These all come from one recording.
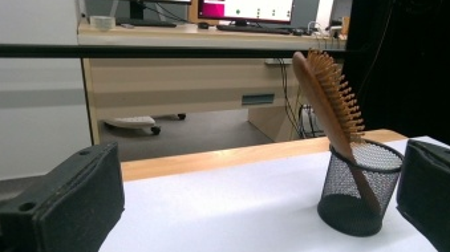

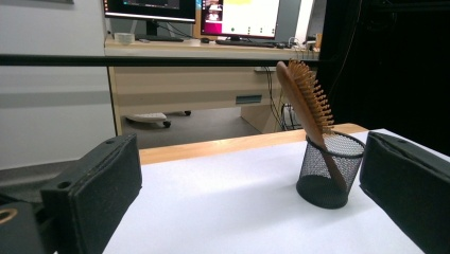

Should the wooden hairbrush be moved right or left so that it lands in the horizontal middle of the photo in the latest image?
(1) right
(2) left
(2) left
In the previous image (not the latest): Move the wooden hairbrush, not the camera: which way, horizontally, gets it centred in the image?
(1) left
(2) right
(1) left
